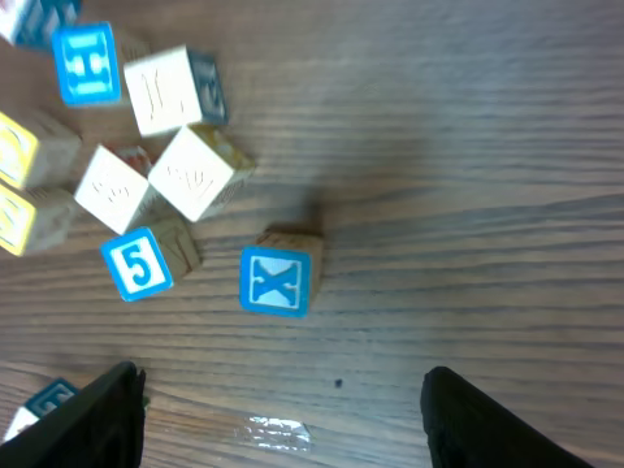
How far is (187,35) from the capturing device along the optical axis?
0.196m

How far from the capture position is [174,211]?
0.712 ft

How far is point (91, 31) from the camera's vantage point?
173 mm

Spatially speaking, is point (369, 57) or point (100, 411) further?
point (369, 57)

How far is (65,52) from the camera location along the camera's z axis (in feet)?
0.579

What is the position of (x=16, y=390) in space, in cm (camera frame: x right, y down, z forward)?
(-19.4, 10.3, 26.6)

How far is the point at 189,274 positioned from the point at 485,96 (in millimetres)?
165

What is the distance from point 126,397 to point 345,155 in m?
0.143

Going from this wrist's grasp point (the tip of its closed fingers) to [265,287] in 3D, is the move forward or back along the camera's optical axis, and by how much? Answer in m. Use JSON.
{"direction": "forward", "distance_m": 0.084}

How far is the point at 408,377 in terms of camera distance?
0.212 m

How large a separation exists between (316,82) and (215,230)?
88mm

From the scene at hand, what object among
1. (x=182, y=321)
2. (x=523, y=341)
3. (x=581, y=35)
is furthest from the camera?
(x=182, y=321)

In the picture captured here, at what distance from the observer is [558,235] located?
0.185m

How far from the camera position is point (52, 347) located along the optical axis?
9.93 inches

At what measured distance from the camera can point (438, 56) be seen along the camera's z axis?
0.586 feet

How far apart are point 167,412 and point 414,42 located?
0.777ft

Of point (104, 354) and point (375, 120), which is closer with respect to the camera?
point (375, 120)

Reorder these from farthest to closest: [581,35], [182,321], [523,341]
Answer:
[182,321] > [523,341] > [581,35]

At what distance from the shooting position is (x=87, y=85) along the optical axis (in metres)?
0.178

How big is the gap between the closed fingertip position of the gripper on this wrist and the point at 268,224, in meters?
0.122

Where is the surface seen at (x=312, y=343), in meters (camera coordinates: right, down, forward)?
(0.000, 0.057, 0.218)

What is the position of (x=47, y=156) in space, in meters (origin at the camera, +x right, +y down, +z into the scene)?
(-0.130, -0.038, 0.200)

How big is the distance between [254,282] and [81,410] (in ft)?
0.365

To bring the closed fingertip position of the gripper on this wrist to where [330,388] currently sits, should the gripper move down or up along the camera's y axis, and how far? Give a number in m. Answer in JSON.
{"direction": "down", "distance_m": 0.046}

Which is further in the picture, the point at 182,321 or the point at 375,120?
the point at 182,321

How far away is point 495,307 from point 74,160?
0.226 m

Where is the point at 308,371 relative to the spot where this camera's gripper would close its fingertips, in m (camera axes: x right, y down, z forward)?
(0.003, 0.038, 0.127)
